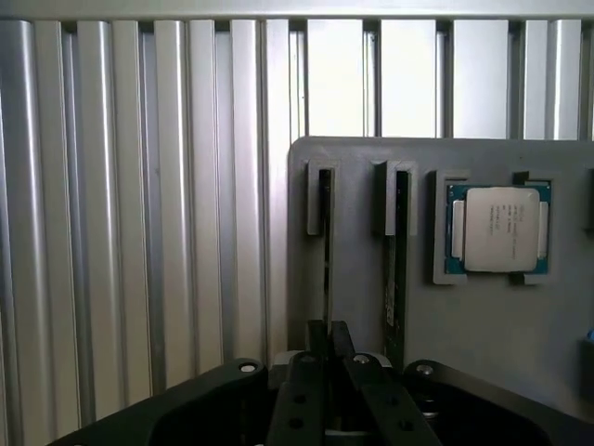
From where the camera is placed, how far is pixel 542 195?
18.0cm

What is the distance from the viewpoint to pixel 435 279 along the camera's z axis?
0.182 m

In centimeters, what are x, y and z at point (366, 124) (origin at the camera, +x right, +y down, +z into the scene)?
(3.7, -5.5, 19.5)

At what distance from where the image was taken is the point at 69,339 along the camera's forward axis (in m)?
0.196

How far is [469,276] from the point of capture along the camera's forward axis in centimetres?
19.1

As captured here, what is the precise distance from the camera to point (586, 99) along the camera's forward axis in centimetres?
20.0

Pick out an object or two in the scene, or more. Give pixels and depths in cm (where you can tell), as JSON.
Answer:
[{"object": "grey holder", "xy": [363, 297], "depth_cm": 19.1}, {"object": "ram stick", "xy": [328, 241]}, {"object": "processor chip", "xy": [499, 227], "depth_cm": 17.8}]

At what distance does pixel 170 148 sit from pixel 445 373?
0.165 m

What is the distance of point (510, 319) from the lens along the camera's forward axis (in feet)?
0.636

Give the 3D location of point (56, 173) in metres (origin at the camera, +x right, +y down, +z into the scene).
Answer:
(-0.127, -0.029, 0.192)

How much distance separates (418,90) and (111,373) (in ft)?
0.740

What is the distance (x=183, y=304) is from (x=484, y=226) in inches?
6.28

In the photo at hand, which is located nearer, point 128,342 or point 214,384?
point 214,384

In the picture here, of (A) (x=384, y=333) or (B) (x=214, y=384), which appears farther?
(A) (x=384, y=333)

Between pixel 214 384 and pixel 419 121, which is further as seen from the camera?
pixel 419 121

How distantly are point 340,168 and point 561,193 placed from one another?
11.8 centimetres

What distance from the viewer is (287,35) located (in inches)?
7.56

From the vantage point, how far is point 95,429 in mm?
73
